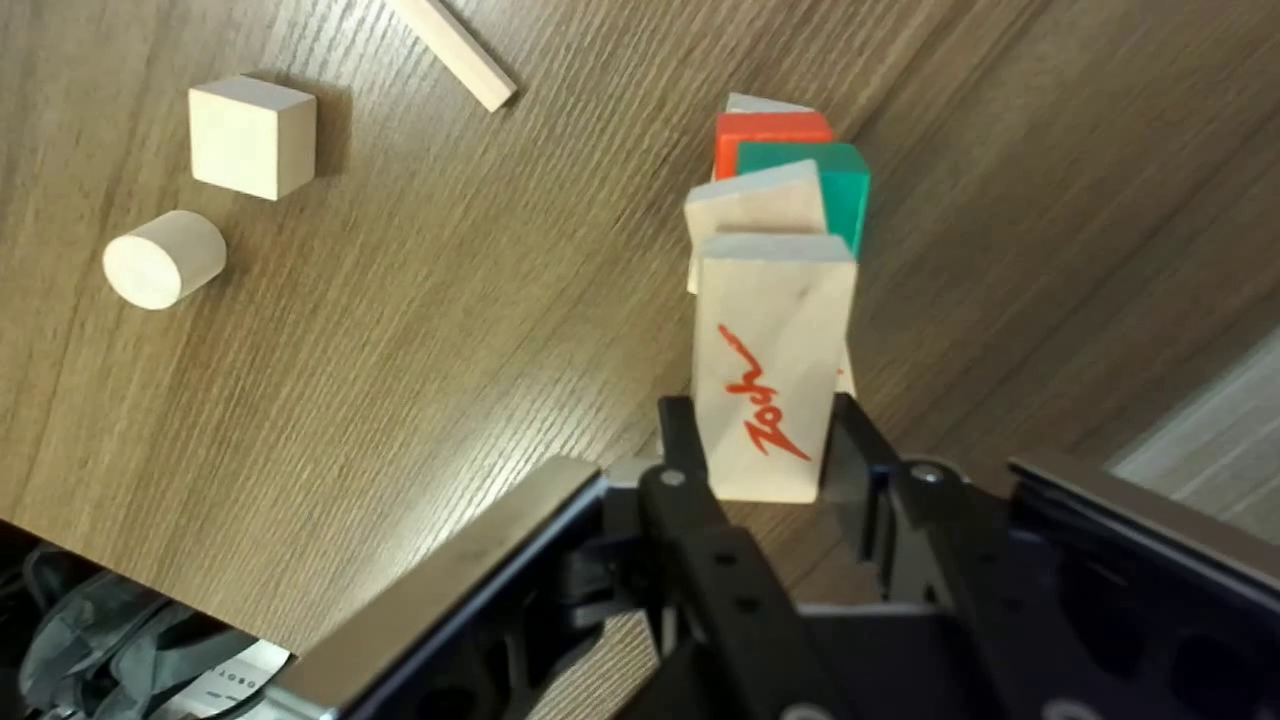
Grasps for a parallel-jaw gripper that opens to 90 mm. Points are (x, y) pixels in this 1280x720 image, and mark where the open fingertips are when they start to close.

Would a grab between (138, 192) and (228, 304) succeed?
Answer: Yes

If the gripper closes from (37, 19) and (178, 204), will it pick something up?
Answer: No

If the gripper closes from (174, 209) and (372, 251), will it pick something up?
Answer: No

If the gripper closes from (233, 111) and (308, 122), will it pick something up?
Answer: No

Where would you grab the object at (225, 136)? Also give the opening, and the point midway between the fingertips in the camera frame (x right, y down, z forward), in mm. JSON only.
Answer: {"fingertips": [[168, 106], [374, 127]], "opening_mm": 74, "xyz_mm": [-128, -85, 255]}

